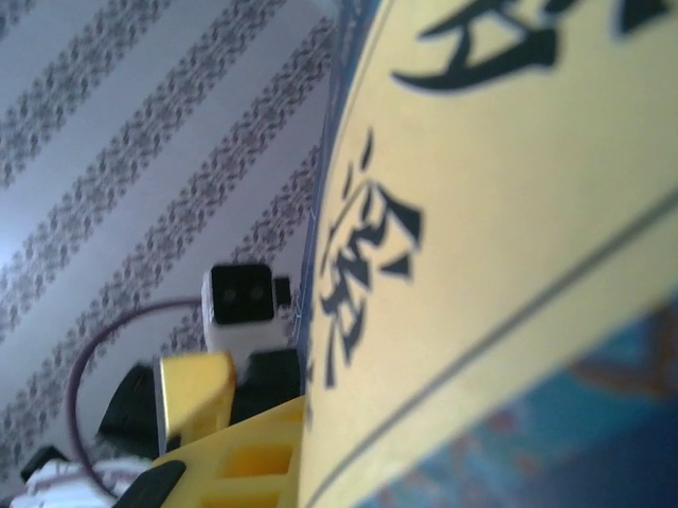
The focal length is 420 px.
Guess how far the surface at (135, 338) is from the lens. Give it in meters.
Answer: The depth is 0.707m.
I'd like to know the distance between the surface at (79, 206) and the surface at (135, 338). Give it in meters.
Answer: I'd say 0.234m.
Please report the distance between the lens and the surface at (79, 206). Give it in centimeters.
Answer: Roughly 67.0cm from the viewpoint.
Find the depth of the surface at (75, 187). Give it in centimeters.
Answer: 66.7cm.
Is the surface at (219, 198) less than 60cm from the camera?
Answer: No
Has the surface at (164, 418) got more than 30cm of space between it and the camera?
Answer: No
